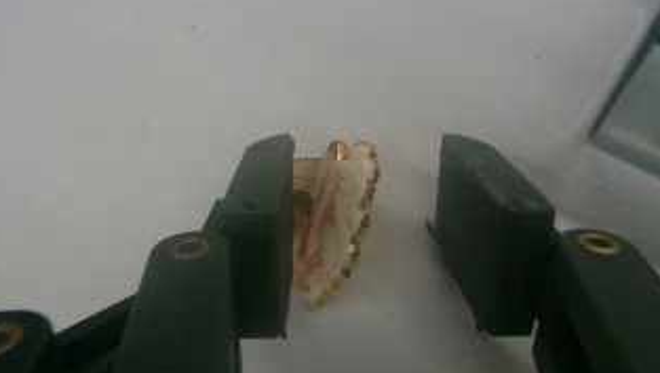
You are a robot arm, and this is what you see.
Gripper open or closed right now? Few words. It's open
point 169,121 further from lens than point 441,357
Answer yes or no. yes
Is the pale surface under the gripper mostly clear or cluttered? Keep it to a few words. Mostly clear
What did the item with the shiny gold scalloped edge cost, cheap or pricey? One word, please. Unknown
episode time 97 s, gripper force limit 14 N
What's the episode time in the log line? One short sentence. The episode time is 97 s.
